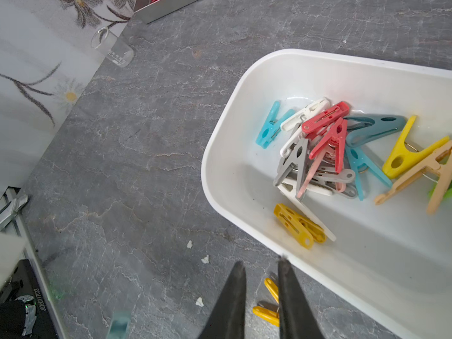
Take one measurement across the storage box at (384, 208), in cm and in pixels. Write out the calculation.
True size: about 16.6 cm
Opposite edges: (369, 317), (405, 64)
Size in the image = sqrt((405 - 369)^2 + (317 - 64)^2) = 256 px
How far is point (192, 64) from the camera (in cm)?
37.9
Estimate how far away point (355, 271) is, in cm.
18.3
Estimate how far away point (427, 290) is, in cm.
16.8
